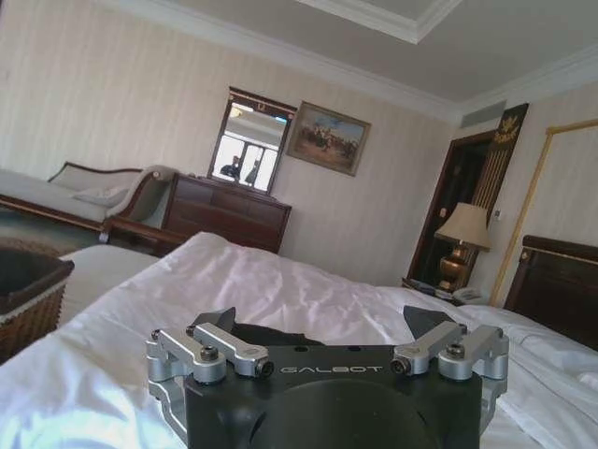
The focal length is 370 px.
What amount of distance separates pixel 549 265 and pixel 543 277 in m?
0.086

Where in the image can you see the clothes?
(271, 334)

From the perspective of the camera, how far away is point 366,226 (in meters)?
4.193

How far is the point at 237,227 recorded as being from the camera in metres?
3.582

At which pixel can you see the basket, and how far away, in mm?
[28,290], 722 mm

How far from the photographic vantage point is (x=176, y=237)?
2.094m

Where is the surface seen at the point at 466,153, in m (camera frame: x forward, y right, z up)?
(3.914, 1.768, 0.808)

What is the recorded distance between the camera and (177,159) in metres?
3.894

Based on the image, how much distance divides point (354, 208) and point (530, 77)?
1.998m

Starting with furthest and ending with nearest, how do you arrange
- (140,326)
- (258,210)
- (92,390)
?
(258,210) > (140,326) > (92,390)

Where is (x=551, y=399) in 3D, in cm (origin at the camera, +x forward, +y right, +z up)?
(96.2, 66.0, -44.8)

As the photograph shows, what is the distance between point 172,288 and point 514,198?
8.956 feet

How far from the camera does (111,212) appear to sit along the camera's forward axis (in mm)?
3188

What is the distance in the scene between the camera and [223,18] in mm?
3659

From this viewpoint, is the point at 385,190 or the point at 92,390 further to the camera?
the point at 385,190

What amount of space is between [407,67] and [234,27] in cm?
181.8

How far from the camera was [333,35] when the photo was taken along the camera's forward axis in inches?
132.64

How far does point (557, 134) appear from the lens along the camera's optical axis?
8.517 ft

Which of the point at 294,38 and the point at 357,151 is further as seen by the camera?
the point at 357,151
